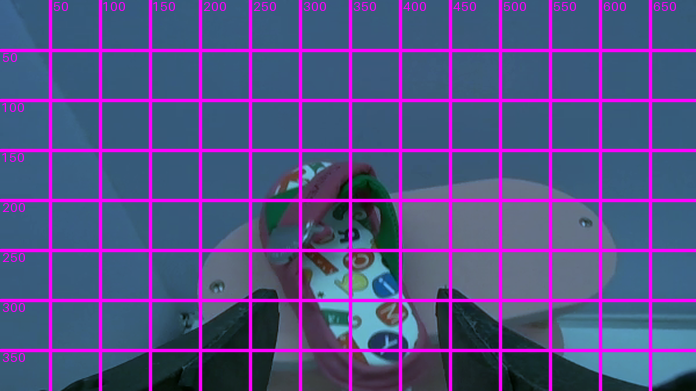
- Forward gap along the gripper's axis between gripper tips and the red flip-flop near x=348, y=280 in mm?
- Estimated 119 mm.
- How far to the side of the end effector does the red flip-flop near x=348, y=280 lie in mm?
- My estimate is 14 mm left.
